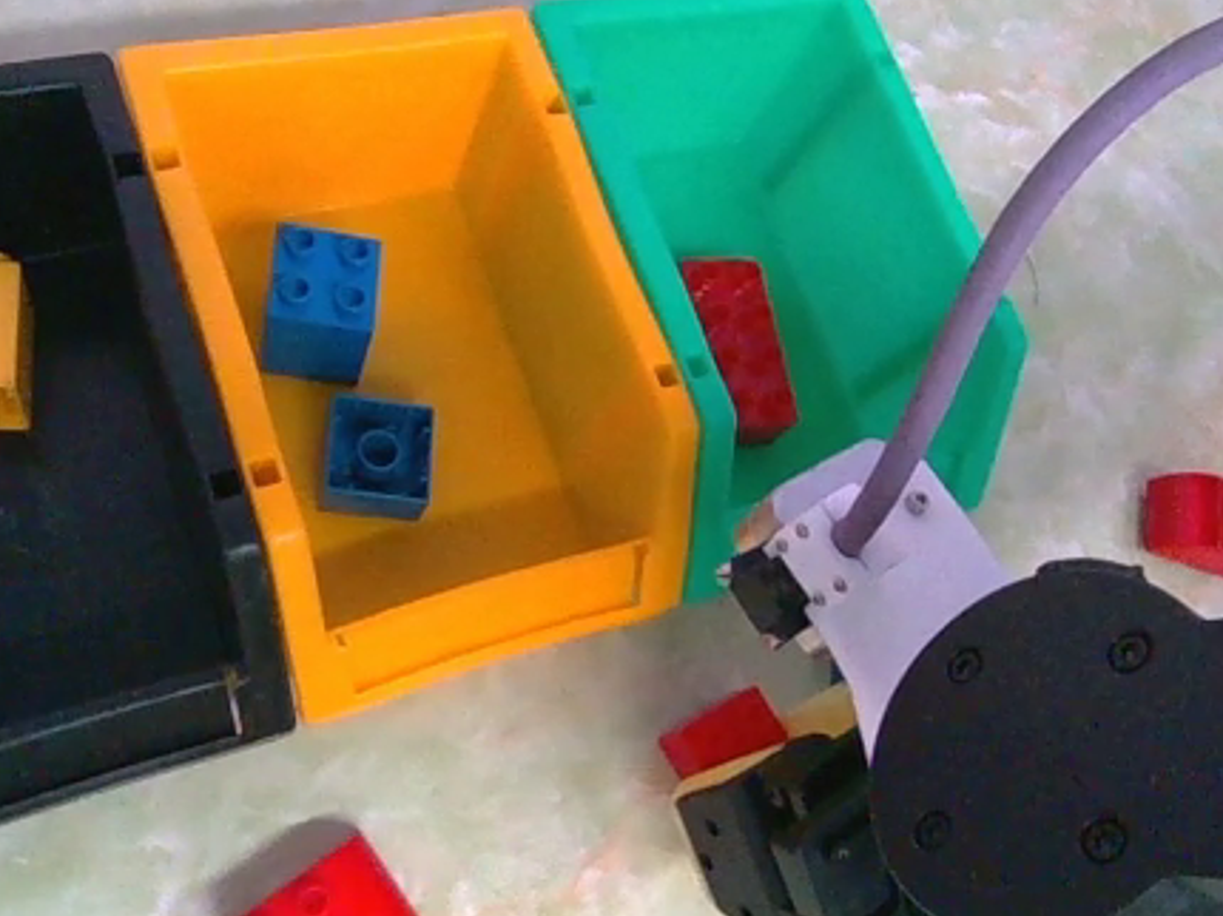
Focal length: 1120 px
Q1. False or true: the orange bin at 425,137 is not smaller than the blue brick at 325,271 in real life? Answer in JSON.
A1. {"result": "true"}

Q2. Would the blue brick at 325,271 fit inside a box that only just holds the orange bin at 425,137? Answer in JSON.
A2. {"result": "yes"}

